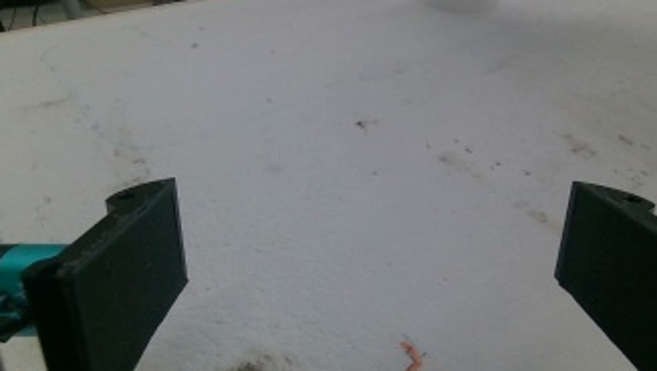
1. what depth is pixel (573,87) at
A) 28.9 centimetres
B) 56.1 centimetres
A)
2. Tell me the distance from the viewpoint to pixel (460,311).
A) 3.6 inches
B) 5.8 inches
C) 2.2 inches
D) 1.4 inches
B)
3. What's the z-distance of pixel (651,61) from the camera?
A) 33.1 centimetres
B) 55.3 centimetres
A)
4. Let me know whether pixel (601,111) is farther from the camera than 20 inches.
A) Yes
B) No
B)
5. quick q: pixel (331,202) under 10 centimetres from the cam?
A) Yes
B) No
B)
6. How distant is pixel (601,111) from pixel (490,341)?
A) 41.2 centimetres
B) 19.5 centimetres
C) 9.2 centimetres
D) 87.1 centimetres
B)
